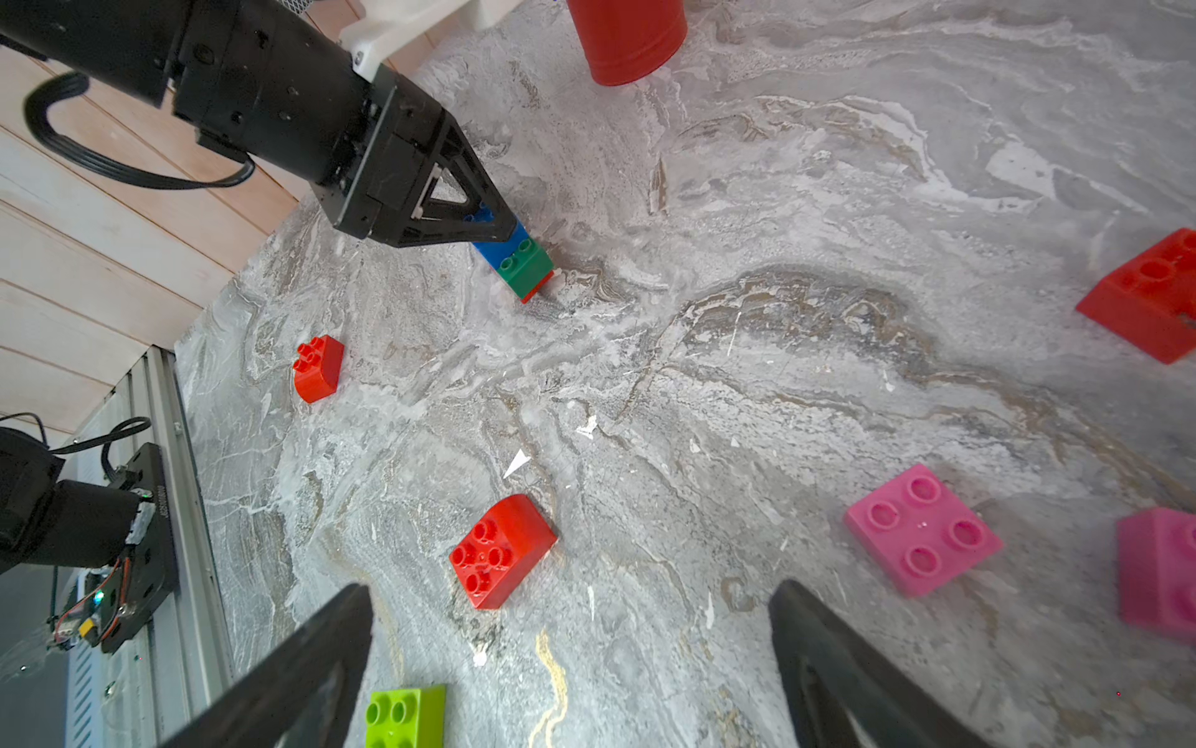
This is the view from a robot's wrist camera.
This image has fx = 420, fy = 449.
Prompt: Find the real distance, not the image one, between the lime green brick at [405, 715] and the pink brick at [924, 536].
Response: 9.1 in

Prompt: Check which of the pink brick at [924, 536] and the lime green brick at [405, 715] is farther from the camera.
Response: The lime green brick

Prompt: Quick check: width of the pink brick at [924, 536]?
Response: 1.4 in

